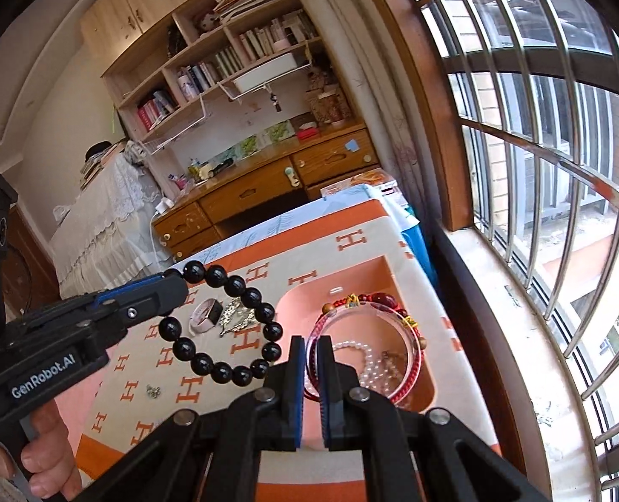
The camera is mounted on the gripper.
- camera depth of the spot at (288, 139) (millimeters): 1414
- camera depth of the spot at (344, 473) (millimeters): 150
- camera depth of the spot at (174, 340) (millimeters): 127
- camera depth of the spot at (482, 358) (millimeters): 686
- camera depth of the spot at (231, 396) (millimeters): 259
